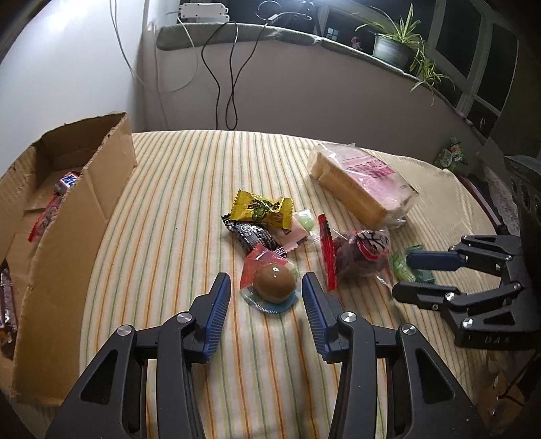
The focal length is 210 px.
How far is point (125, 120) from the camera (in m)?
0.145
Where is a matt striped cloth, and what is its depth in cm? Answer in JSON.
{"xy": [265, 384], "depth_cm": 9.0}
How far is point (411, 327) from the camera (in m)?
0.062
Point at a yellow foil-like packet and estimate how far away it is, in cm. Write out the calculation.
Location: (249, 206)
Edge pixels: (233, 204), (292, 214)
Span in pixels = sqrt((292 - 233)**2 + (214 - 204)**2) = 60 px
True span ~ 4.6 cm
Distance from the camera = focal length * true span / span in pixels = 210 * 4.6 / 60 = 16.1 cm
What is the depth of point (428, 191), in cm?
26.5
